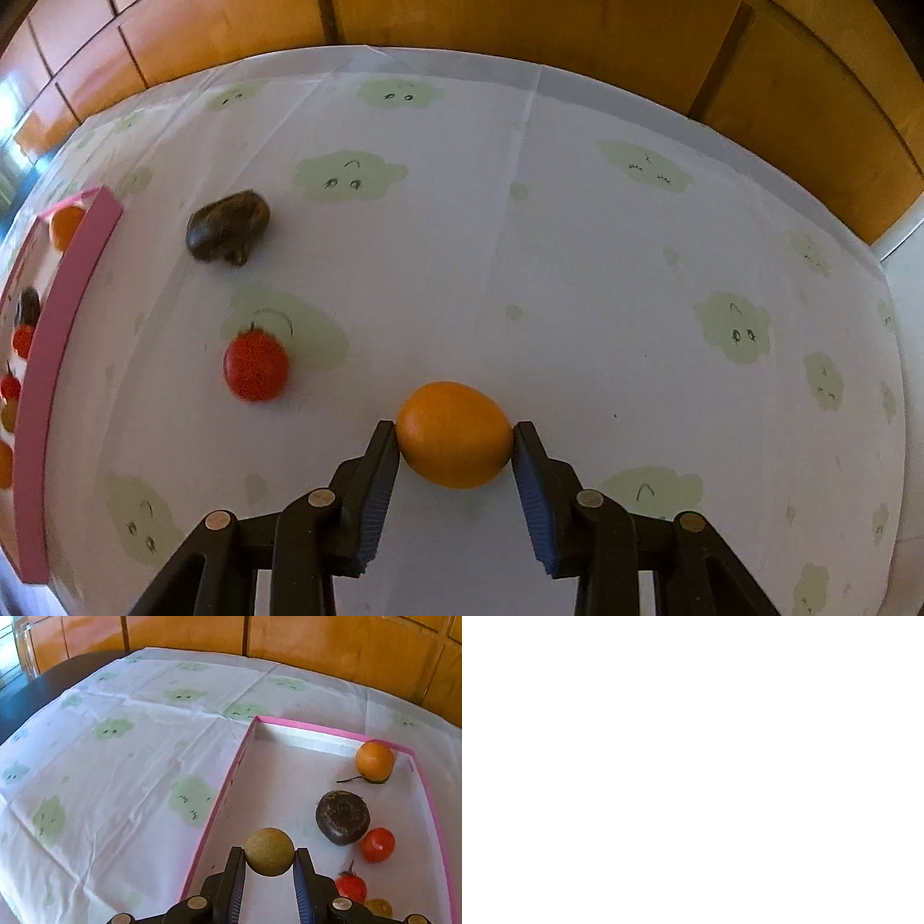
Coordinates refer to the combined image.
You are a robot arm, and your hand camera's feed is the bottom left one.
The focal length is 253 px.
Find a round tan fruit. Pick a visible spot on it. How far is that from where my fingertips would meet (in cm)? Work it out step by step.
Where the fingertips would meet: at (267, 853), depth ≈ 13.1 cm
Round tan fruit: at (269, 851), depth ≈ 10.3 cm
Forward = object depth − fingertip depth = 10.3 − 13.1 = -2.8 cm
Right of the fingertips ≈ 0.1 cm
Down from the fingertips ≈ -0.8 cm
Distance = √(forward² + right² + down²) = √((-2.8)² + 0.1² + (-0.8)²) = 2.9 cm
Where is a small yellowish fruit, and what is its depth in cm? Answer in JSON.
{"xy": [379, 906], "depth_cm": 13.7}
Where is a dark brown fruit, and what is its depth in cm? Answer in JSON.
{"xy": [342, 817], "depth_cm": 18.6}
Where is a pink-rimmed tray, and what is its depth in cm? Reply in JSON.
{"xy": [214, 814], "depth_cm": 18.0}
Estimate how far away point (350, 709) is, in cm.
35.8
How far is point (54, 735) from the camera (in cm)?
27.3
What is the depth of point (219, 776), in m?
0.24
